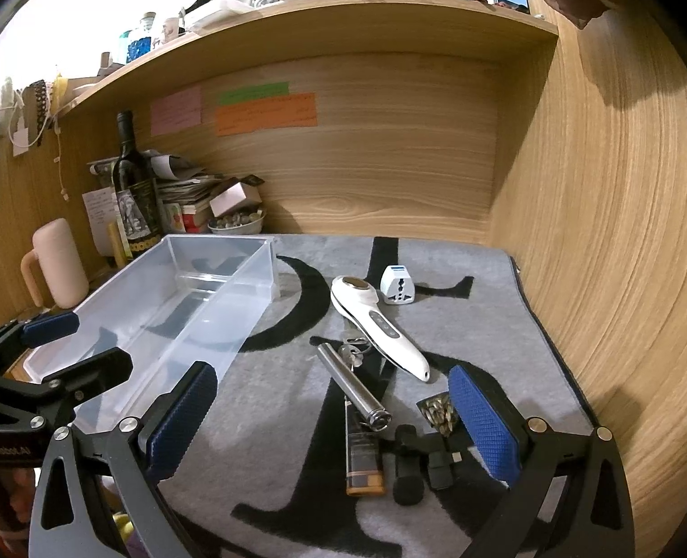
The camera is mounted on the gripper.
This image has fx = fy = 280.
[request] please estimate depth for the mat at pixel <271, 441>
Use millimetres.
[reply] 171 millimetres
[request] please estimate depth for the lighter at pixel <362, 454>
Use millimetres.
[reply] 154 millimetres
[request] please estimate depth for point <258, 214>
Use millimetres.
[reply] 469 millimetres
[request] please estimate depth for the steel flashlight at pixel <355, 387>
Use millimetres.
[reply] 191 millimetres
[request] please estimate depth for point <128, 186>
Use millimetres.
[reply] 334 millimetres
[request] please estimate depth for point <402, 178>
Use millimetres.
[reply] 463 millimetres
